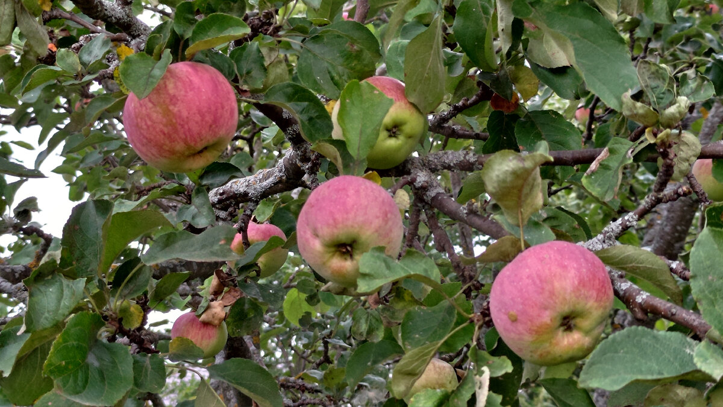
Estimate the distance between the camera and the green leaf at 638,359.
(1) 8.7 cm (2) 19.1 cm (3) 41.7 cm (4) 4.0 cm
3

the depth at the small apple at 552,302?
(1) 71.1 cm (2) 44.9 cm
2

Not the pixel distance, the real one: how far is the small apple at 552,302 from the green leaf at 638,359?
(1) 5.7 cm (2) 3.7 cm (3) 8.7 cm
1

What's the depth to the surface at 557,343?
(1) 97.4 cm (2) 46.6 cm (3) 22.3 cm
2

